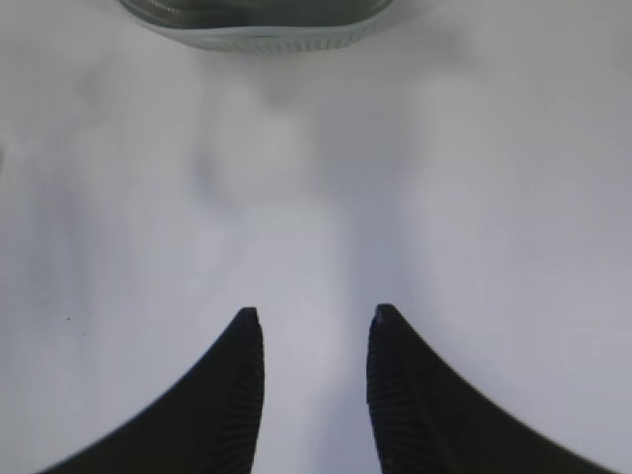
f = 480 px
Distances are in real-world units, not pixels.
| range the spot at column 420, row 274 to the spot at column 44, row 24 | 0.297 m. |
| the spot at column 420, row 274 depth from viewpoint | 0.329 m. |
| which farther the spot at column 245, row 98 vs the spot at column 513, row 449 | The spot at column 245, row 98. |
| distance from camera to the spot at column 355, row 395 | 0.339 m. |
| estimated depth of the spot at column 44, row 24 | 0.319 m. |
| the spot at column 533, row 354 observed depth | 0.333 m. |
